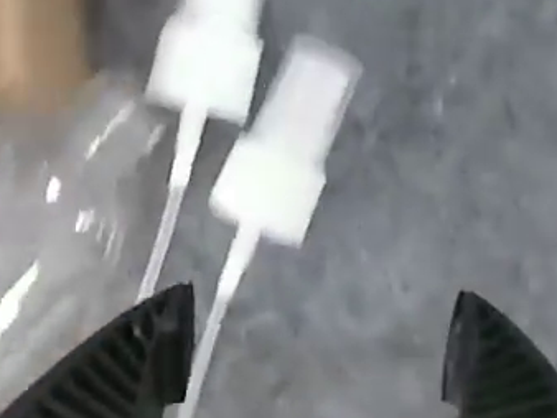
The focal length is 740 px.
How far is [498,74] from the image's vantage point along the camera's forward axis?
0.609 feet

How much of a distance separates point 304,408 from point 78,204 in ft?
0.259

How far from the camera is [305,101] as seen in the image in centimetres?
18.0

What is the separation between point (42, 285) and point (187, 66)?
6.8 cm

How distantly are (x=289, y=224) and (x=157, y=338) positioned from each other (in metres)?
0.075

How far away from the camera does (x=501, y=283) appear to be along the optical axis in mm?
193

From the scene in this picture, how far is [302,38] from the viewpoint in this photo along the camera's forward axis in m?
0.183

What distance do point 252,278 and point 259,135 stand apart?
0.122 feet

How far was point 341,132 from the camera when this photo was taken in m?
0.186

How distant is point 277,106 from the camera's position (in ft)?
0.594

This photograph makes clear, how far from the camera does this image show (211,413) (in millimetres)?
196

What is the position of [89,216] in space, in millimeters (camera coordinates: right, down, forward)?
(-48, 2, 189)

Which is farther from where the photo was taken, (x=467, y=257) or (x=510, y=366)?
(x=467, y=257)

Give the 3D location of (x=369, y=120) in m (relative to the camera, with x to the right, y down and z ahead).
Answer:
(0.023, -0.022, 0.186)

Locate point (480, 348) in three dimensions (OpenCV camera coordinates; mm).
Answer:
(31, 22, 116)

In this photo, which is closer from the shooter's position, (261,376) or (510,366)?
(510,366)

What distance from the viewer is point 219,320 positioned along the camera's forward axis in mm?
193

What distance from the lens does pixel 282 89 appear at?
0.181 metres

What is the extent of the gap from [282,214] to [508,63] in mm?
68
